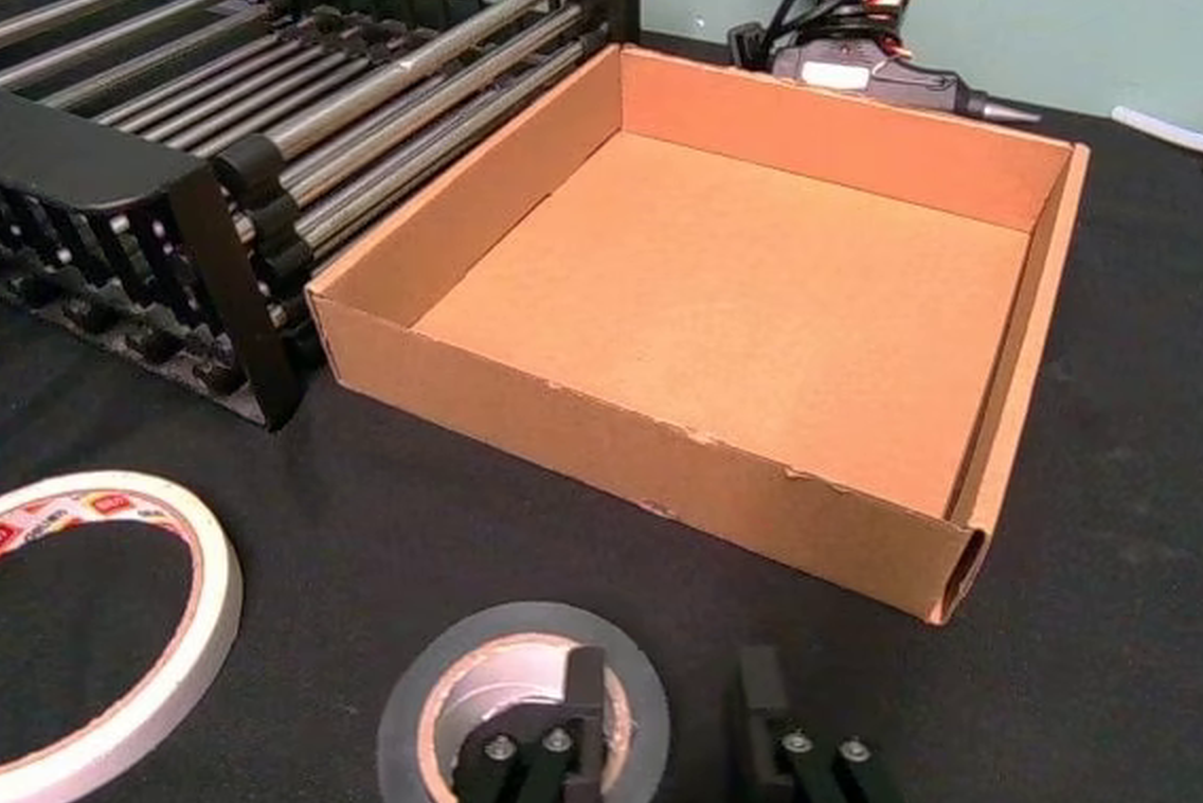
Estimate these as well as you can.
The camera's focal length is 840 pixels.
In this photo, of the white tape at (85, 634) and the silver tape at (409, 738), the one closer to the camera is the silver tape.
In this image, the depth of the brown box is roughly 22.2 cm.
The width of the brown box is 20.2 cm.
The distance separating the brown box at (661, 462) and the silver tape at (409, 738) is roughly 9.1 cm.
